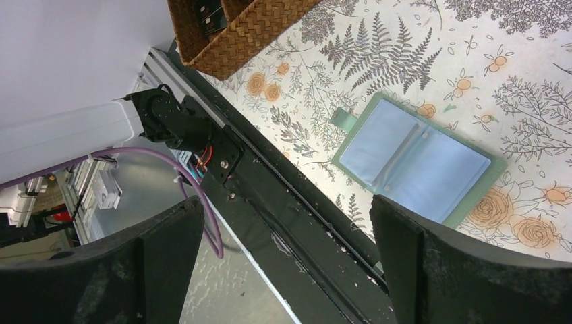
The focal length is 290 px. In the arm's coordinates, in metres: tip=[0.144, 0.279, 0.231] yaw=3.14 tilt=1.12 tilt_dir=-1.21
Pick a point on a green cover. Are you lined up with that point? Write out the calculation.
Green cover: pixel (497, 167)
Spot straight below the gripper: (405, 201)
Gap right in the image ≈ 0.089 m
Gap up in the image ≈ 0.032 m
Image right, in the arm's axes = (cos(yaw), sin(yaw)) = (cos(3.14), sin(3.14)) = (-1.000, 0.002)
Image up, in the arm's axes = (-sin(yaw), cos(yaw)) = (-0.002, -1.000)
Move = gap right · image right + gap up · image up = 0.089 · (-1.000, 0.002) + 0.032 · (-0.002, -1.000) = (-0.089, -0.032) m
Goal = tip + move = (0.144, 0.279) + (-0.089, -0.032) = (0.055, 0.247) m
Distance to move = √((-0.089)² + (-0.032)²) = 0.095 m
Lined up (within 0.02 m)? 0.095 ≥ 0.02, so no
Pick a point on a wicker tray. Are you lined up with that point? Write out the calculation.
Wicker tray: pixel (263, 18)
Spot straight below the gripper: (405, 201)
Gap right in the image ≈ -0.163 m
Gap up in the image ≈ 0.256 m
Image right, in the arm's axes = (cos(yaw), sin(yaw)) = (cos(3.14), sin(3.14)) = (-1.000, 0.002)
Image up, in the arm's axes = (-sin(yaw), cos(yaw)) = (-0.002, -1.000)
Move = gap right · image right + gap up · image up = -0.163 · (-1.000, 0.002) + 0.256 · (-0.002, -1.000) = (0.162, -0.256) m
Goal = tip + move = (0.144, 0.279) + (0.162, -0.256) = (0.306, 0.023) m
Distance to move = √(0.162² + (-0.256)²) = 0.303 m
Lined up (within 0.02 m)? 0.303 ≥ 0.02, so no
